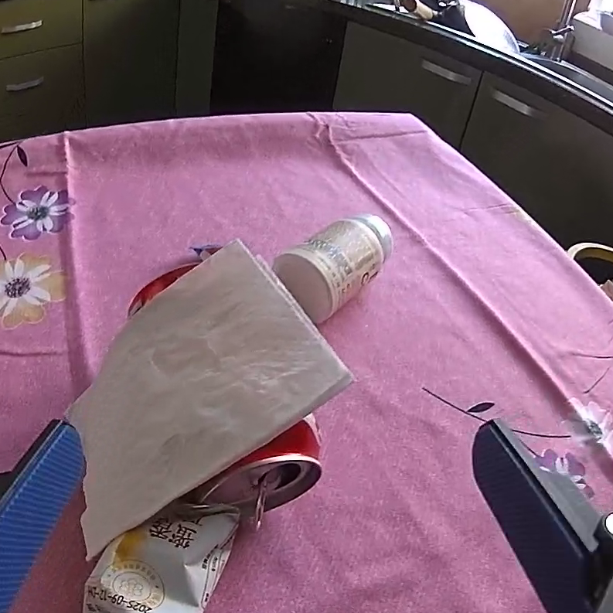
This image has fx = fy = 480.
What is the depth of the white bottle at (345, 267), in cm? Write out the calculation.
Physical span ≈ 4.3 cm
Edges: (318, 232), (361, 287)
Span in pixels = √((361 - 318)² + (287 - 232)²) = 70 px
Depth = focal length · physical span / span in pixels = 480 · 4.3 / 70 = 29.5 cm
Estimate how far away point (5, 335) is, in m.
0.259
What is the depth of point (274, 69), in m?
1.366
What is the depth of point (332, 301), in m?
0.274
